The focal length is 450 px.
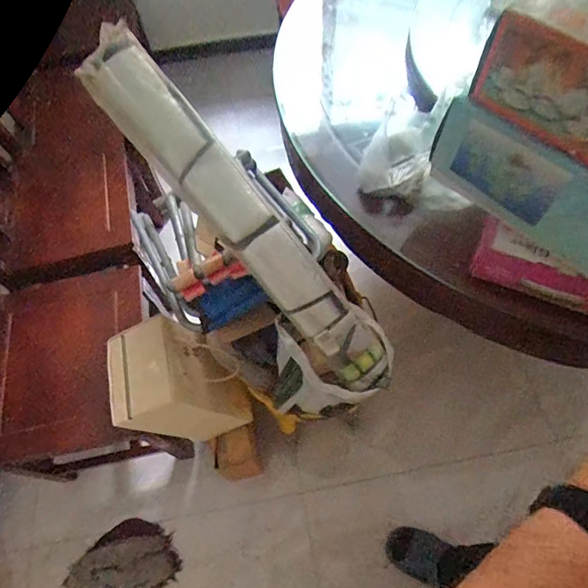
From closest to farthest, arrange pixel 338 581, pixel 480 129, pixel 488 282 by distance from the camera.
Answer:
pixel 480 129 → pixel 488 282 → pixel 338 581

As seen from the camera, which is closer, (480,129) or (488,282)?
(480,129)

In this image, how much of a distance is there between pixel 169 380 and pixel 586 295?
2.629 feet

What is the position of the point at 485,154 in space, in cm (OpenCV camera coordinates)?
(32.6, -23.7, 75.7)

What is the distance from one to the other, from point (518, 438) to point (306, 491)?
0.754 m

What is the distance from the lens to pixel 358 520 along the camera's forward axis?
149.0cm

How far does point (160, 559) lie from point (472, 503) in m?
1.034

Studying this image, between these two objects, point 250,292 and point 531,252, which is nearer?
point 531,252

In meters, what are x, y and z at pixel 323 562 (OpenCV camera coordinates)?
(0.097, 0.872, 1.447)

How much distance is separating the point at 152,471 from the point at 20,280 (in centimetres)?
76.6

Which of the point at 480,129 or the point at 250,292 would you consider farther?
the point at 250,292

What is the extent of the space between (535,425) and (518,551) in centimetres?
149.0

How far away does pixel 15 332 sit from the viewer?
48.65 inches

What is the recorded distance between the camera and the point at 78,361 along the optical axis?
1.273 m

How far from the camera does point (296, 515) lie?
1454 millimetres

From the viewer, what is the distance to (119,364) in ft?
3.341

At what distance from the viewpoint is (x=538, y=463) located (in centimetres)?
153.5

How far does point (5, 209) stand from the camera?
1.417 metres

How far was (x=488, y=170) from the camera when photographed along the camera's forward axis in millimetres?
790

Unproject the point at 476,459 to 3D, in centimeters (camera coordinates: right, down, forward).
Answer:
(63.1, 57.2, 153.8)

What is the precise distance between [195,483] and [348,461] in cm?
51.2

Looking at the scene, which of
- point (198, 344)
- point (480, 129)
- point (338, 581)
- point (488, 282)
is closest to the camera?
point (480, 129)

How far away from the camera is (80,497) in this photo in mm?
1535
